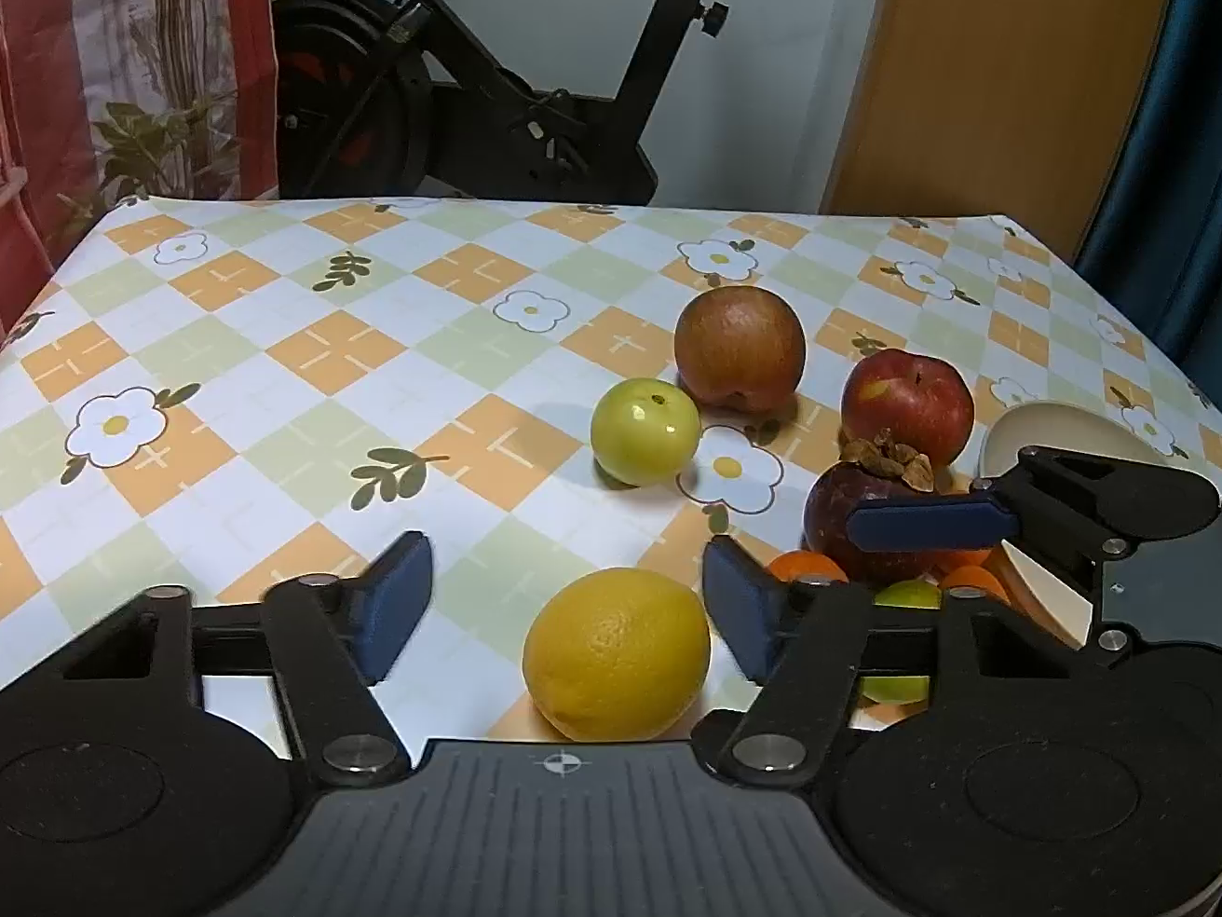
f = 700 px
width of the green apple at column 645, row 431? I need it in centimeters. 4.6 cm
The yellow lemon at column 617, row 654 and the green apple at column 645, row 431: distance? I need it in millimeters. 110 mm
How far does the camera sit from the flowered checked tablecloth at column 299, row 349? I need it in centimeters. 34.2 cm
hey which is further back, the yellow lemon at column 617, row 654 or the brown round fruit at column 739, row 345 the brown round fruit
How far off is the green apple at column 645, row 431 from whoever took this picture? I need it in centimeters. 27.6 cm
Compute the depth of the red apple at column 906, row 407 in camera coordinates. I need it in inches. 11.1 in
